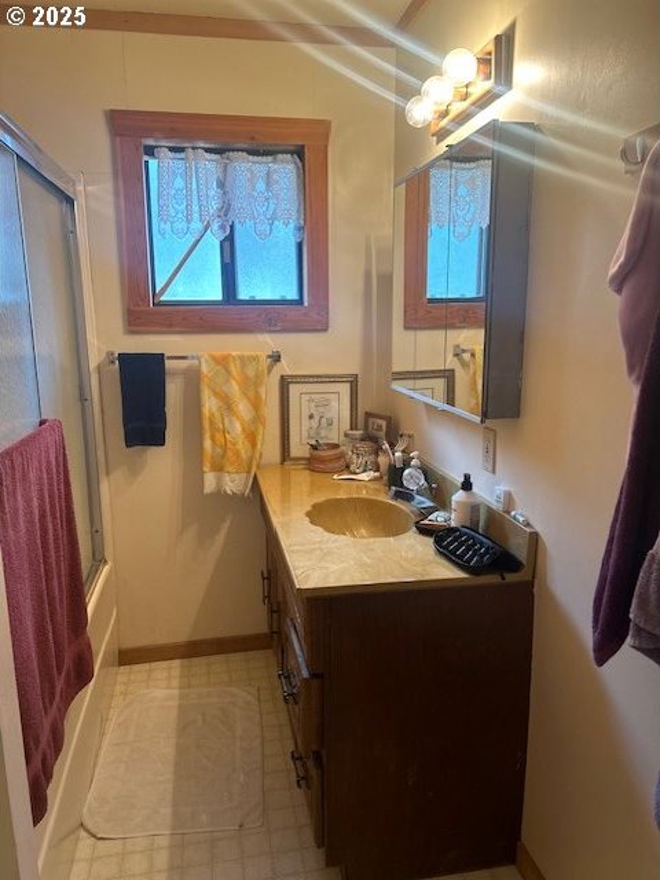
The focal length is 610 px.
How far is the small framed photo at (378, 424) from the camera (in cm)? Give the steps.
Opposite edges: (363, 426), (393, 426)
Real size ≈ 12.2 cm
Size in the image = 393 - 363 = 30 px
Distance = focal length * real size / size in the image = 610 * 12.2 / 30 = 248.1 cm
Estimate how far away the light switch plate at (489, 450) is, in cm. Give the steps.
Opposite edges: (489, 427), (489, 473)
Real size ≈ 12.7 cm
Size in the image = 473 - 427 = 46 px
Distance = focal length * real size / size in the image = 610 * 12.7 / 46 = 168.4 cm
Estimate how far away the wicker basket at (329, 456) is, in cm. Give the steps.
Opposite edges: (308, 458), (345, 458)
Real size ≈ 15.2 cm
Size in the image = 345 - 308 = 37 px
Distance = focal length * real size / size in the image = 610 * 15.2 / 37 = 250.6 cm
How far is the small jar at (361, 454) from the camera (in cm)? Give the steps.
Opposite edges: (362, 439), (362, 473)
Real size ≈ 13.3 cm
Size in the image = 473 - 439 = 34 px
Distance = focal length * real size / size in the image = 610 * 13.3 / 34 = 238.6 cm
